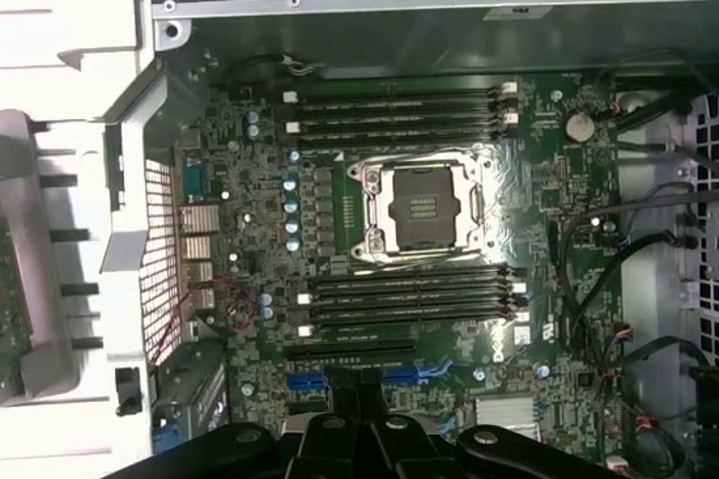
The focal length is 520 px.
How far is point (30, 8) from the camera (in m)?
0.370
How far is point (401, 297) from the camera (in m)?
0.363
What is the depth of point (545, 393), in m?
0.370
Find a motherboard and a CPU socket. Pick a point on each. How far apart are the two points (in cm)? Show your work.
Motherboard: at (373, 223), depth: about 35.8 cm
CPU socket: at (421, 200), depth: about 36.0 cm
Offset across the image: about 3.7 cm
Depth offset = 36.0 - 35.8 = 0.2 cm
Total distance = sqrt(offset across the image^2 + depth offset^2) = sqrt(3.7^2 + 0.2^2) = 3.7 cm
